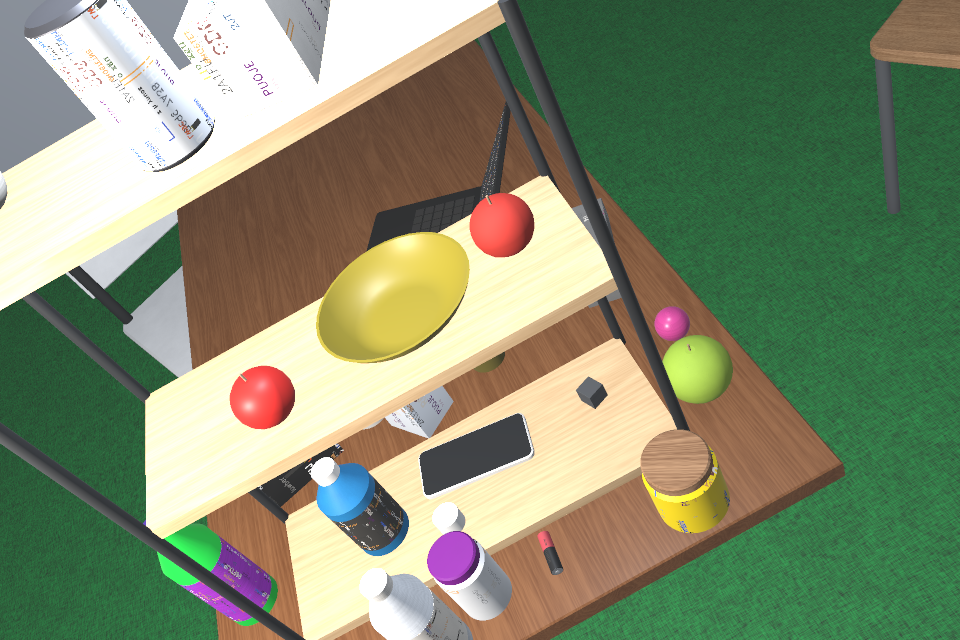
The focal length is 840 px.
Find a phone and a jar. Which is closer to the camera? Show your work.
Phone: at (475, 456), depth ≈ 105.7 cm
Jar: at (685, 481), depth ≈ 84.2 cm
Depths: 84.2 < 105.7
Closer: jar
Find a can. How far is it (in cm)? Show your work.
Pixel: (122, 78)
Edge pixels: (86, 106), (158, 43)
Span in the image = √((158 - 86)² + (106 - 43)²) = 96 px
Physical span ≈ 6.5 cm
Depth = focal length × physical span / span in the image = 840 × 6.5 / 96 = 56.9 cm
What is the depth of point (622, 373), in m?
1.060
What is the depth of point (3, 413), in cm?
295.0
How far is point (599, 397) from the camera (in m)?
1.037
